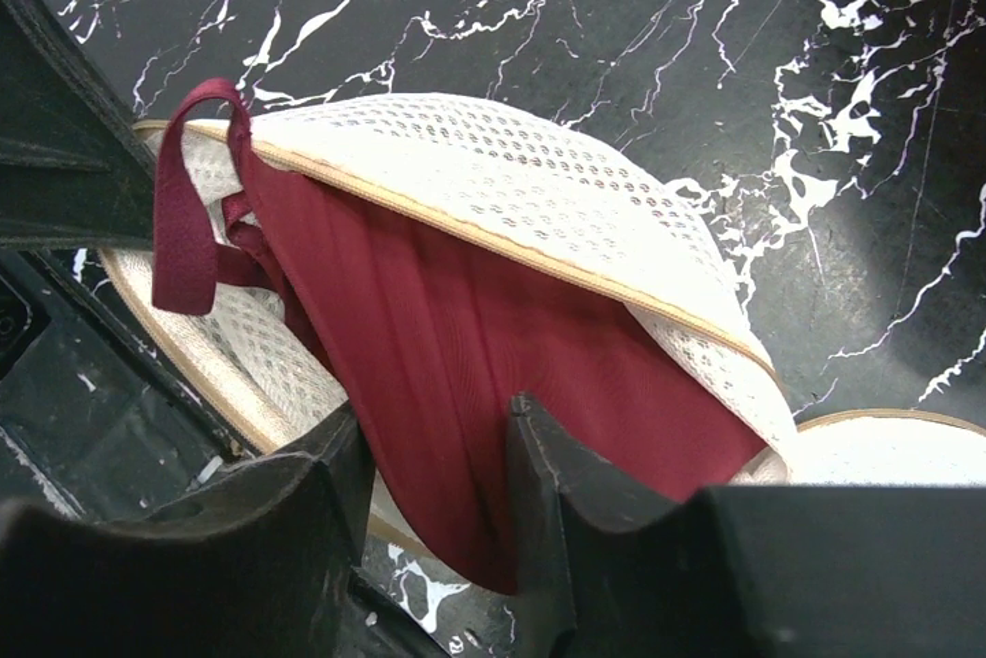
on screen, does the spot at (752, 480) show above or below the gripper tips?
The spot at (752, 480) appears below the gripper tips in the shot.
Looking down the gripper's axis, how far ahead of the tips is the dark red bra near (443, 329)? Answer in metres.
About 0.018 metres along the axis.
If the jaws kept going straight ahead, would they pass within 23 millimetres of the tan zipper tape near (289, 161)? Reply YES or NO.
NO
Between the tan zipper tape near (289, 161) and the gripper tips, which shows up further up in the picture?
In the picture, the tan zipper tape near (289, 161) appears further up.
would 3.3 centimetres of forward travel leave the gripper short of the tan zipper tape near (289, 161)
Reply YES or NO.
YES
